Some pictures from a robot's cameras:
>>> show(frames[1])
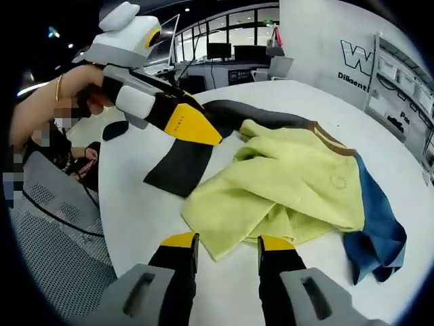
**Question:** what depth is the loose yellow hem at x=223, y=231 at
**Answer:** ~14.4 centimetres.

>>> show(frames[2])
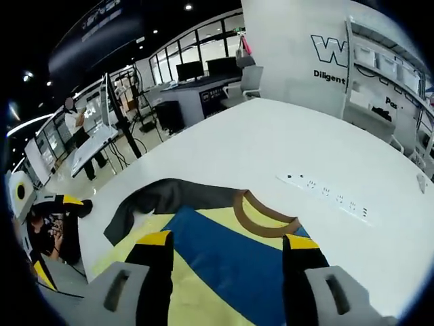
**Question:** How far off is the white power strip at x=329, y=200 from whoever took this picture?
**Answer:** ~25.7 centimetres.

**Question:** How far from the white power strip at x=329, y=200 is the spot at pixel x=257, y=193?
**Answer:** ~17.3 centimetres.

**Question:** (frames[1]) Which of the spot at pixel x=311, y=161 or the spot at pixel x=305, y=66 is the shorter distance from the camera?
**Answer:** The spot at pixel x=311, y=161.

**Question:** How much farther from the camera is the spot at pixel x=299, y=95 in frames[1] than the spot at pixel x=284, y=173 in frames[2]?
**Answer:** 17.6 centimetres.

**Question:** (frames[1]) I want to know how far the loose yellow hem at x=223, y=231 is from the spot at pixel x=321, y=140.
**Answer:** ~26.9 centimetres.

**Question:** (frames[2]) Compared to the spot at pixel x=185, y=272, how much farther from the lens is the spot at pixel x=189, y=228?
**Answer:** ~6.4 centimetres.

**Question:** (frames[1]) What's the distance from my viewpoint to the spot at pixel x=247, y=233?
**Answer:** ~13.9 centimetres.

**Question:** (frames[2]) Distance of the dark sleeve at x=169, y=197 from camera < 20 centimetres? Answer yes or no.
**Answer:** No.

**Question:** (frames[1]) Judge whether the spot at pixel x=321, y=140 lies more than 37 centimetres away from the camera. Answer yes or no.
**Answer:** No.

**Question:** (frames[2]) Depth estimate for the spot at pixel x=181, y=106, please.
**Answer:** ~211.5 centimetres.

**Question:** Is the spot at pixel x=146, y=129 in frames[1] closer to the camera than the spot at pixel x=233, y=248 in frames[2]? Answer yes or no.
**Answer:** No.

